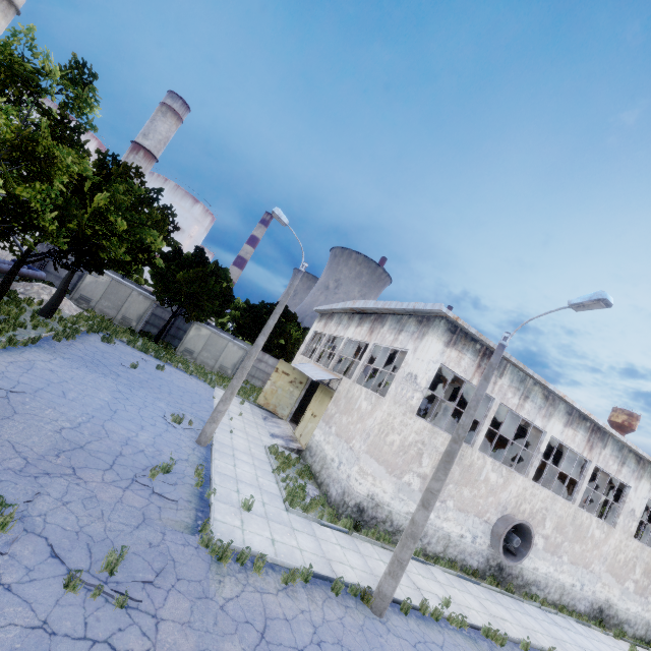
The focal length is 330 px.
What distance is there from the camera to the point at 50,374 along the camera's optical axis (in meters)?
12.4

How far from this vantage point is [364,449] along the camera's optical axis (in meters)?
14.6

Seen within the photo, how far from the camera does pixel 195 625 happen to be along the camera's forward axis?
5.96 metres

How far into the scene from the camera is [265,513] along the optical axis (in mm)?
11094

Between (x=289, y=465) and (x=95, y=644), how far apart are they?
12005mm

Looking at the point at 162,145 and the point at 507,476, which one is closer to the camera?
the point at 507,476

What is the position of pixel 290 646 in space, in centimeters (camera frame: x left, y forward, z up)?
(71, 659, -650)

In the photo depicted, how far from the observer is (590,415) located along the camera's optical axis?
17.4 metres

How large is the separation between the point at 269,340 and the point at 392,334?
2117cm

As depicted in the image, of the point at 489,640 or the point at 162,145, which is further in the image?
the point at 162,145

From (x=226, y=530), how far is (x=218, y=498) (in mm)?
1472

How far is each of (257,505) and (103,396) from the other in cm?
759

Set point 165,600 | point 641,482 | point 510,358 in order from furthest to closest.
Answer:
point 641,482 > point 510,358 > point 165,600

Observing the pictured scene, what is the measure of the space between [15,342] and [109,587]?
467 inches

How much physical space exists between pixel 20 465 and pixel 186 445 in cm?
588

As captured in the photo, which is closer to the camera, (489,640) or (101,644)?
(101,644)

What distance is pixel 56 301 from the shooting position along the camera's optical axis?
1903 cm

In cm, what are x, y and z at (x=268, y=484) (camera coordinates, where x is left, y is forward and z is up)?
(236, 1336, -653)

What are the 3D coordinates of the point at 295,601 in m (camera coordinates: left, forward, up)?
(0.72, 7.86, -6.67)

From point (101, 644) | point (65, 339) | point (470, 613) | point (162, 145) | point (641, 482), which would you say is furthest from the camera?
point (162, 145)

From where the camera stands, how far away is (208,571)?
732 cm

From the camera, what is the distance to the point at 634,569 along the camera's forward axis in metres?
19.9

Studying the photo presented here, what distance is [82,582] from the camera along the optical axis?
18.3 ft
